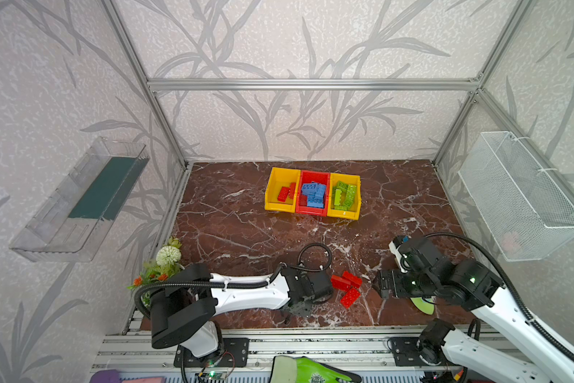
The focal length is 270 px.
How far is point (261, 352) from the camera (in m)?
0.76
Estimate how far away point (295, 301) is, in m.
0.58
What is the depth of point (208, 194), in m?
1.12
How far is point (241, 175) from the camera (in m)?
1.19
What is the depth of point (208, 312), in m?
0.42
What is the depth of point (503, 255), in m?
0.73
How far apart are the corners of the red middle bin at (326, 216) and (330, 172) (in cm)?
18.5
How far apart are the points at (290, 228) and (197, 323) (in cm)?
60.6
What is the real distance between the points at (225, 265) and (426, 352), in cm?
64.4
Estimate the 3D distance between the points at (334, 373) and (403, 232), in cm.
52.7
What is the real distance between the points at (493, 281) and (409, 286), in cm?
17.4
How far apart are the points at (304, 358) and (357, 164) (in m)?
0.80
